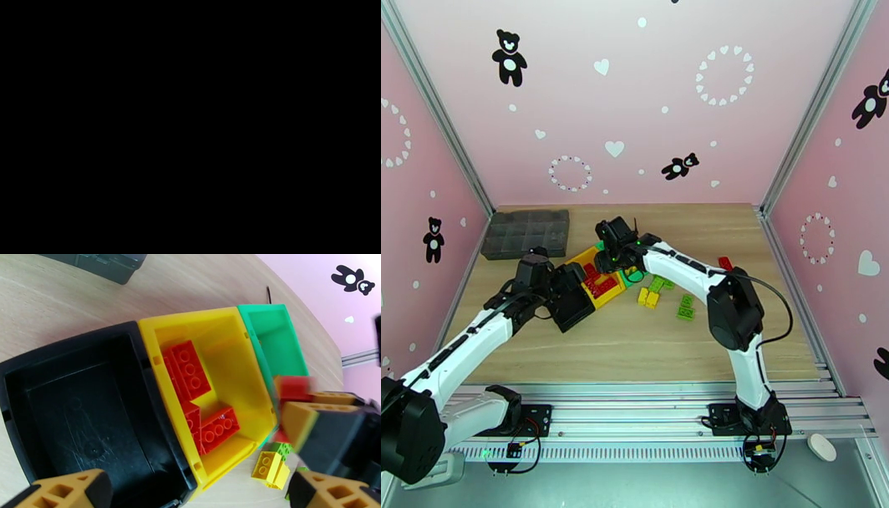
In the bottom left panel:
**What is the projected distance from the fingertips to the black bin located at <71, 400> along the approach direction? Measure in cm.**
9.4 centimeters.

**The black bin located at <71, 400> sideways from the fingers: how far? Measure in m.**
Left 0.128 meters.

